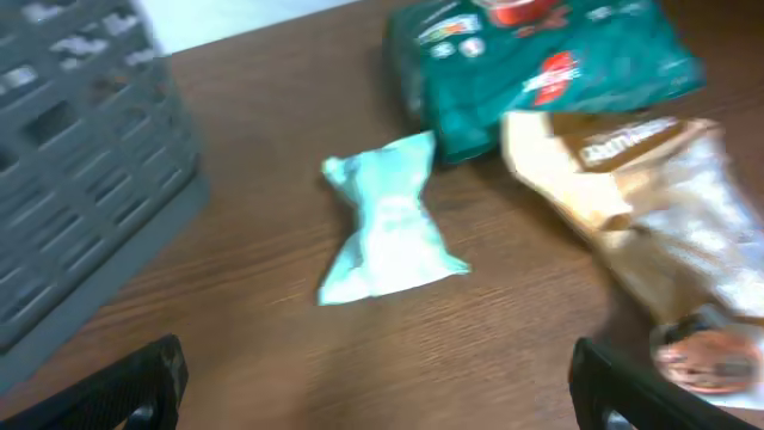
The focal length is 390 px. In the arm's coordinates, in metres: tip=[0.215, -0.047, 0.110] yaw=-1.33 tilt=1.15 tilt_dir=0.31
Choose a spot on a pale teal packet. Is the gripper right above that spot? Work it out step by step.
Pale teal packet: pixel (388, 221)
Where the gripper would land: below the picture
Error right in the picture: about -0.006 m
Error up in the picture: about 0.109 m
Picture right, in the arm's axes = (cos(yaw), sin(yaw)) = (cos(-1.33), sin(-1.33)) = (0.238, -0.971)
Picture up, in the arm's axes = (-sin(yaw), cos(yaw)) = (0.971, 0.238)
Move = error right * picture right + error up * picture up = -0.006 * (0.238, -0.971) + 0.109 * (0.971, 0.238) = (0.104, 0.032) m
Goal = tip + move = (0.215, -0.047) + (0.104, 0.032) = (0.319, -0.015) m
Length of the move = sqrt(0.104^2 + 0.032^2) = 0.109 m
Lined up (within 0.02 m)? 0.109 >= 0.02, so no
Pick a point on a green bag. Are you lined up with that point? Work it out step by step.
Green bag: pixel (538, 66)
Where the gripper would land: below the picture
Error right in the picture: about 0.109 m
Error up in the picture: about 0.238 m
Picture right, in the arm's axes = (cos(yaw), sin(yaw)) = (cos(-1.33), sin(-1.33)) = (0.238, -0.971)
Picture up, in the arm's axes = (-sin(yaw), cos(yaw)) = (0.971, 0.238)
Move = error right * picture right + error up * picture up = 0.109 * (0.238, -0.971) + 0.238 * (0.971, 0.238) = (0.257, -0.049) m
Goal = tip + move = (0.215, -0.047) + (0.257, -0.049) = (0.472, -0.096) m
Length of the move = sqrt(0.257^2 + (-0.049)^2) = 0.262 m
Lined up (within 0.02 m)? 0.262 >= 0.02, so no
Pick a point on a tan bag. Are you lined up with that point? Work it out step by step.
Tan bag: pixel (657, 204)
Where the gripper would land: below the picture
Error right in the picture: about 0.149 m
Error up in the picture: about 0.116 m
Picture right, in the arm's axes = (cos(yaw), sin(yaw)) = (cos(-1.33), sin(-1.33)) = (0.238, -0.971)
Picture up, in the arm's axes = (-sin(yaw), cos(yaw)) = (0.971, 0.238)
Move = error right * picture right + error up * picture up = 0.149 * (0.238, -0.971) + 0.116 * (0.971, 0.238) = (0.148, -0.117) m
Goal = tip + move = (0.215, -0.047) + (0.148, -0.117) = (0.363, -0.164) m
Length of the move = sqrt(0.148^2 + (-0.117)^2) = 0.189 m
Lined up (within 0.02 m)? 0.189 >= 0.02, so no
